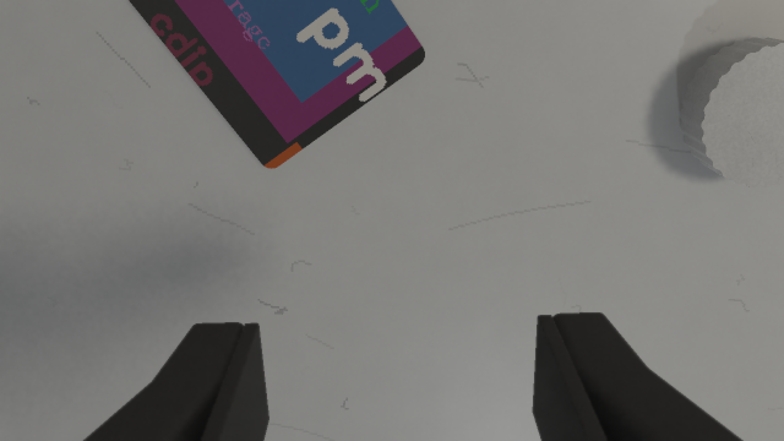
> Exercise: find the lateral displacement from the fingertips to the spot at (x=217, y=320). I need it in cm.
Left 5.3cm
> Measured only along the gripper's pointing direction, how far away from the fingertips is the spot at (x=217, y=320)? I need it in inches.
3.3in
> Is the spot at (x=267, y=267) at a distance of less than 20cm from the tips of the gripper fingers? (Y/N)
Y
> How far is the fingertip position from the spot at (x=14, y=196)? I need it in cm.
13.4cm
